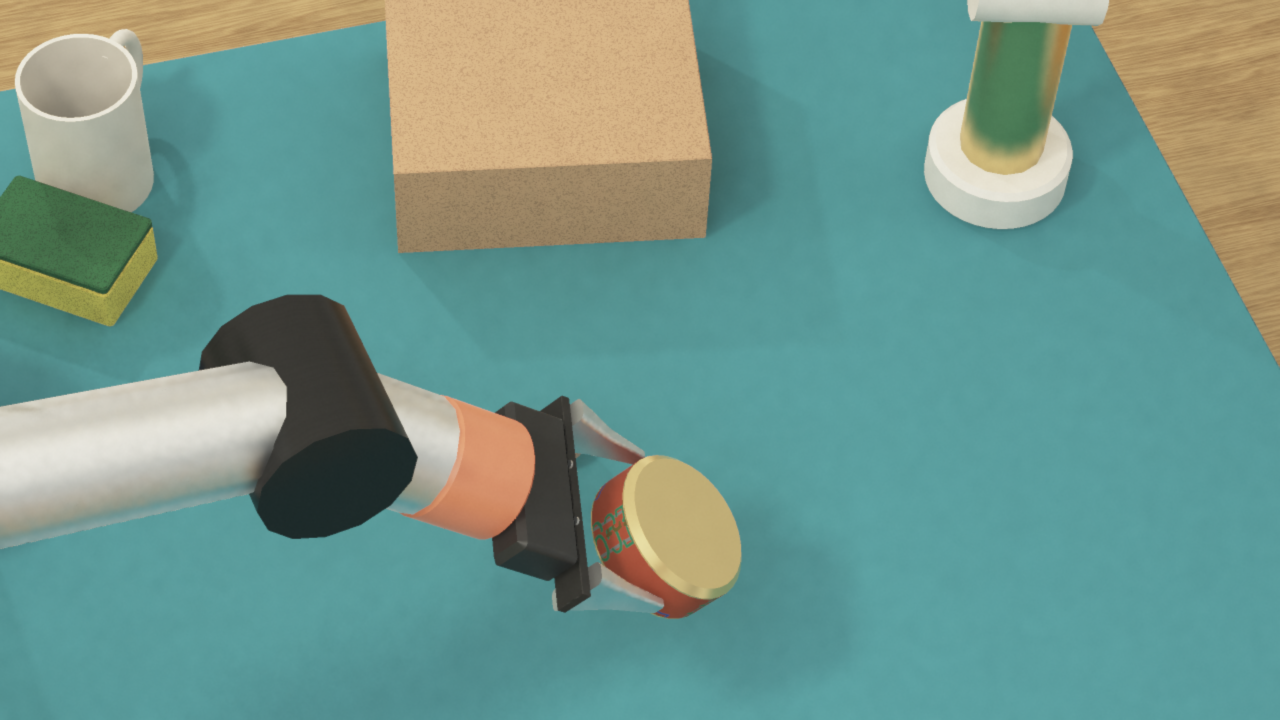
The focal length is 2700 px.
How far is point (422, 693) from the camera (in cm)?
154.1
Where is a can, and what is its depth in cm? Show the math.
Pixel: (667, 534)
Endpoints: (622, 472), (710, 601)
Apparent size = sqrt((710 - 622)**2 + (601 - 472)**2) = 156 px
Physical size ~ 8.3 cm
Distance from the camera = focal length * physical size / apparent size = 2700 * 8.3 / 156 = 143.7 cm
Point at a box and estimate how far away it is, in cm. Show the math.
Pixel: (545, 123)
Endpoints: (391, 126), (704, 111)
Apparent size = sqrt((704 - 391)**2 + (126 - 111)**2) = 313 px
Physical size ~ 20.0 cm
Distance from the camera = focal length * physical size / apparent size = 2700 * 20.0 / 313 = 172.5 cm
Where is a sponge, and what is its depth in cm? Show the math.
Pixel: (72, 250)
Endpoints: (52, 306), (88, 198)
Apparent size = sqrt((88 - 52)**2 + (306 - 198)**2) = 114 px
Physical size ~ 7.3 cm
Distance from the camera = focal length * physical size / apparent size = 2700 * 7.3 / 114 = 172.9 cm
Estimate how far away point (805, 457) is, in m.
1.65
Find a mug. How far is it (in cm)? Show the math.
Pixel: (92, 143)
Endpoints: (75, 34), (90, 198)
Apparent size = sqrt((90 - 75)**2 + (198 - 34)**2) = 165 px
Physical size ~ 10.4 cm
Distance from the camera = focal length * physical size / apparent size = 2700 * 10.4 / 165 = 170.2 cm
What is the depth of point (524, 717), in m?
1.53
